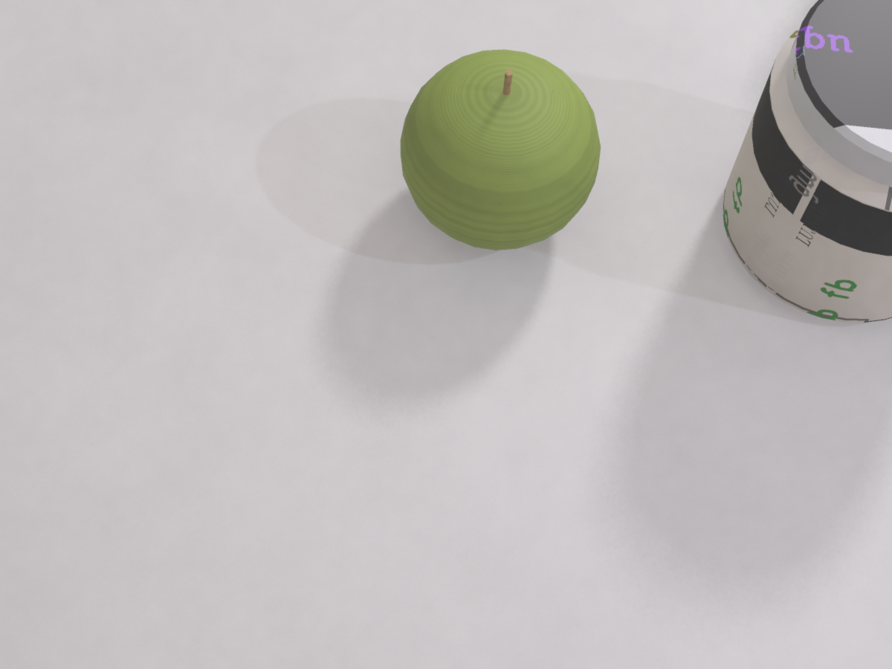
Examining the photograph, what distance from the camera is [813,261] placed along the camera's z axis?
1.423 ft

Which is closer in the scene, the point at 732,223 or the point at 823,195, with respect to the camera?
the point at 823,195

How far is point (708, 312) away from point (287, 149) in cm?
17.3

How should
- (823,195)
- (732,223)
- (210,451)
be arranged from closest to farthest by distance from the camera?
1. (823,195)
2. (210,451)
3. (732,223)

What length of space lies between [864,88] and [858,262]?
0.201 ft

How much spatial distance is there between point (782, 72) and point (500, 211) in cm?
10.3

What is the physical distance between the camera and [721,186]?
0.492m

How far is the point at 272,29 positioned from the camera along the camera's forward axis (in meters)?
0.522

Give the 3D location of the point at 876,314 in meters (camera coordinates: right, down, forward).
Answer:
(0.154, -0.007, 0.454)

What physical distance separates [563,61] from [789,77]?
13.1cm

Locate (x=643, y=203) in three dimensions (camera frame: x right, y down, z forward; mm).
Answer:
(76, -51, 487)

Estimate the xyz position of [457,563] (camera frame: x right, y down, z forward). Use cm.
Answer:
(0.4, 7.6, 41.7)

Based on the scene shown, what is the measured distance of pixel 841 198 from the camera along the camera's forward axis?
1.317 ft

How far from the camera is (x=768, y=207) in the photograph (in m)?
0.435

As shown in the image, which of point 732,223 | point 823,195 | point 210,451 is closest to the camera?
point 823,195

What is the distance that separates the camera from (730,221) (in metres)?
0.468

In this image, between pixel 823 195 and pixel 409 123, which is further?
pixel 409 123

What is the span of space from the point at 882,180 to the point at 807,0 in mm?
176

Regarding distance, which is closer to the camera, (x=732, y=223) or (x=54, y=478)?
(x=54, y=478)

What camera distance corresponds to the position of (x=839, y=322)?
1.525 feet

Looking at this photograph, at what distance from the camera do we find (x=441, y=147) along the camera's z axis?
42.8 cm

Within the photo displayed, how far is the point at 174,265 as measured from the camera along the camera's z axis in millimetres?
467

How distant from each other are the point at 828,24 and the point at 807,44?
0.012 meters
